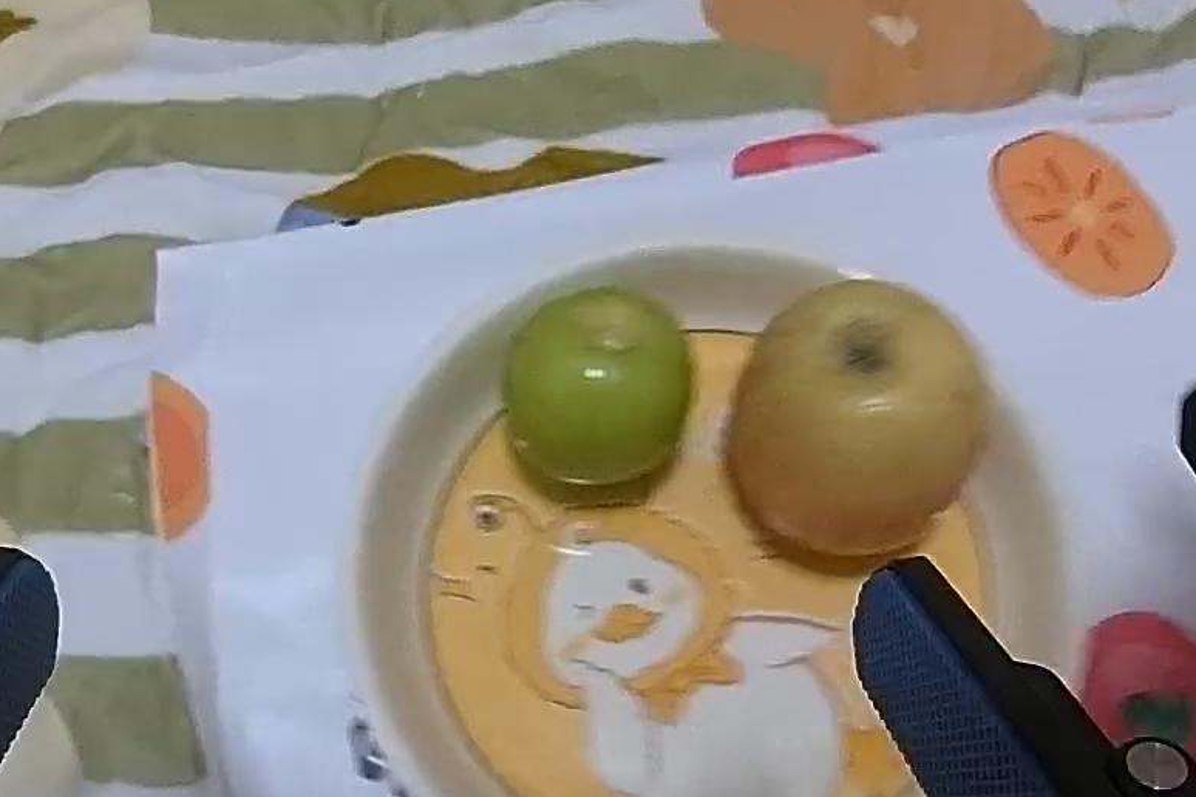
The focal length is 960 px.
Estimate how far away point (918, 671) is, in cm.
8.9
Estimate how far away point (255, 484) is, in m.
0.276
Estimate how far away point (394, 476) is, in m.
0.247
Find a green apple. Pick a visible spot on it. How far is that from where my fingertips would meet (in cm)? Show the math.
Where the fingertips would meet: pixel (458, 536), depth: about 13.1 cm
Green apple: pixel (600, 363), depth: about 23.6 cm
Forward = object depth - fingertip depth = 23.6 - 13.1 = 10.5 cm
Right of the fingertips: about 3.5 cm
Down from the fingertips: about -1.6 cm
Distance = sqrt(forward^2 + right^2 + down^2) = sqrt(10.5^2 + 3.5^2 + (-1.6)^2) = 11.2 cm
